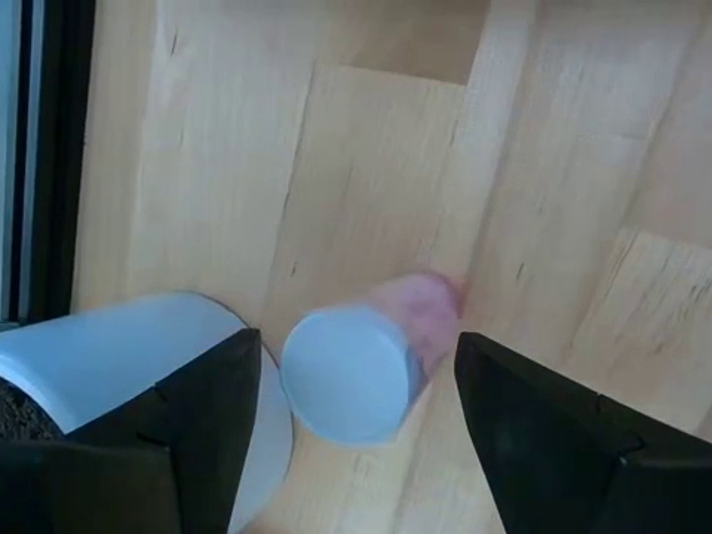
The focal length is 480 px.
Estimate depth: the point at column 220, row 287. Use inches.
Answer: Roughly 7.0 inches
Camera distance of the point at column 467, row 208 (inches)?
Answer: Roughly 5.5 inches
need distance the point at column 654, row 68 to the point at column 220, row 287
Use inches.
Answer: Roughly 5.8 inches
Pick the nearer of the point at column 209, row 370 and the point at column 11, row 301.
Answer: The point at column 209, row 370
